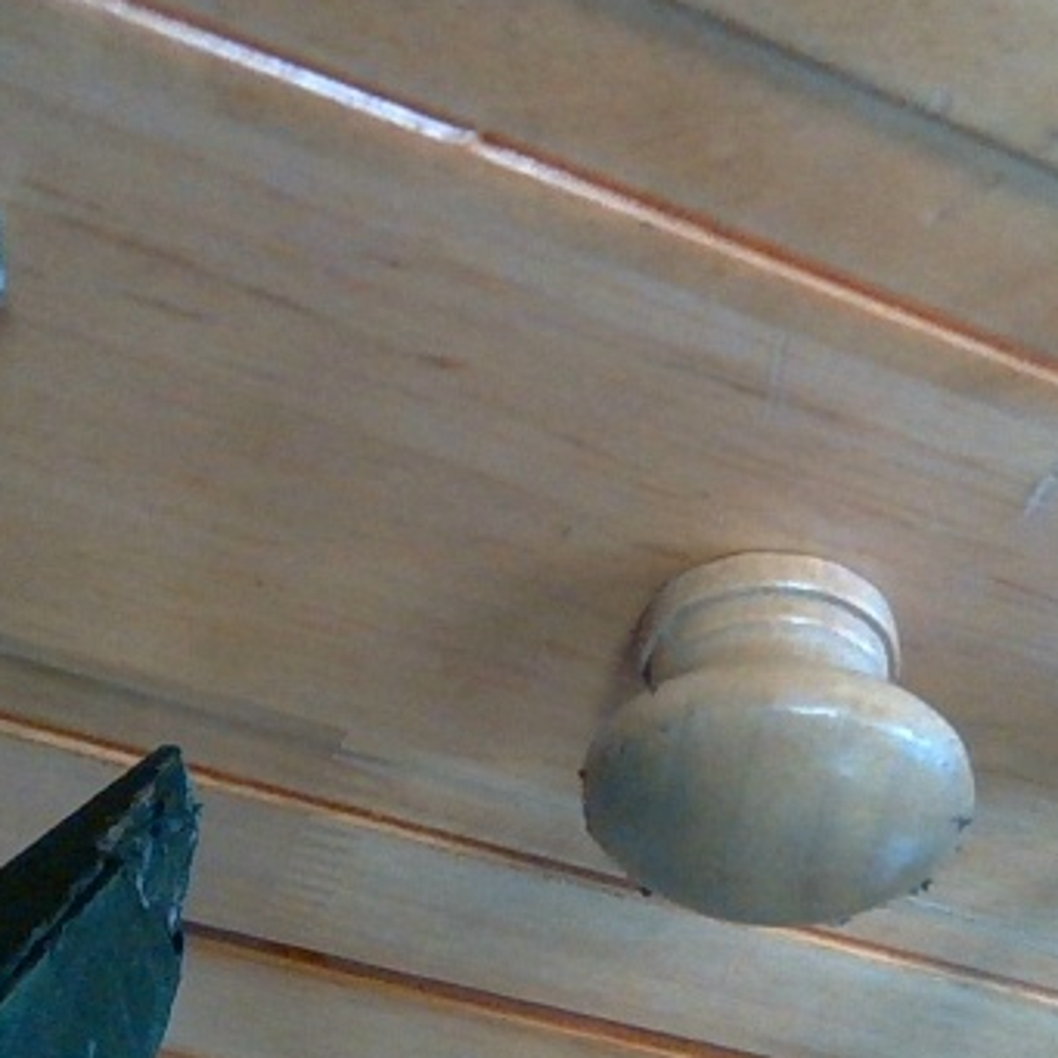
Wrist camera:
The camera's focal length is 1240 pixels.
the round knob at (774, 789) depth (from camera) (mm)	78
width across the round knob at (774, 789) (mm)	22
